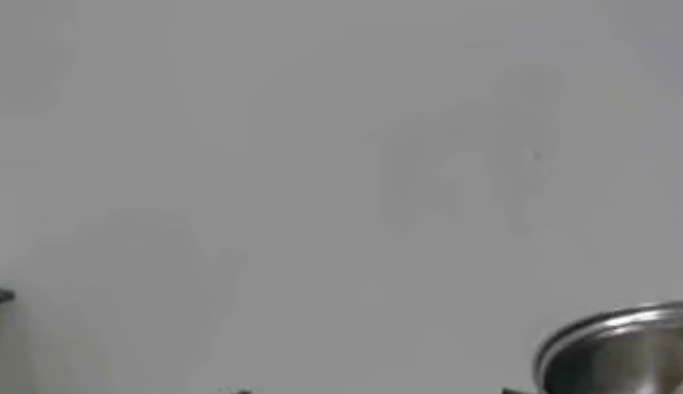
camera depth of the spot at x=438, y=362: 643 millimeters
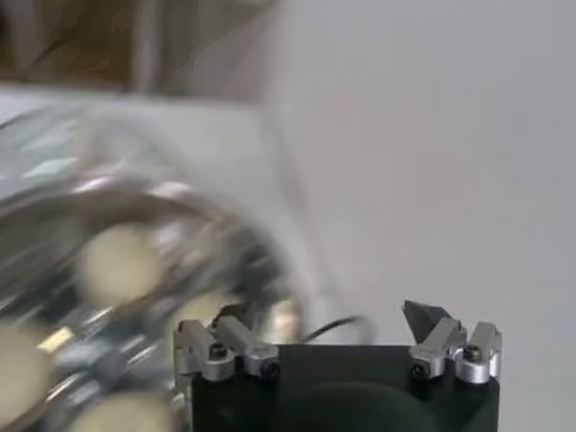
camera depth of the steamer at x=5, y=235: 334 millimeters
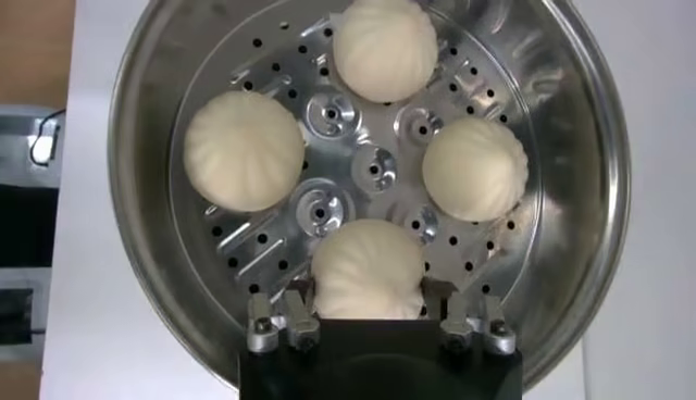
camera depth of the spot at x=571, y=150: 246 millimeters
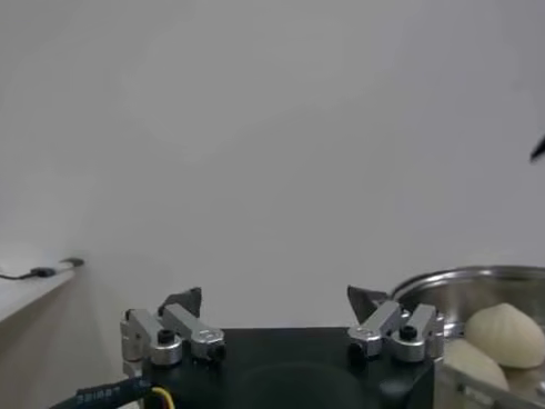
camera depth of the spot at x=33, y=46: 594 millimeters
